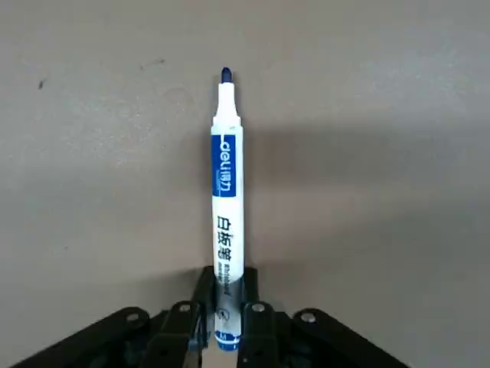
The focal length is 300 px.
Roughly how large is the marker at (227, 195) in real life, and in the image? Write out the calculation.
Real span ≈ 13.4 cm
Edges: (225, 67), (230, 350)
Apparent span = √((230 − 225)² + (350 − 67)²) = 283 px
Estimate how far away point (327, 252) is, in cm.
15.5
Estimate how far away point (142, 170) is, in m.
0.146
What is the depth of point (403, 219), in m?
0.153
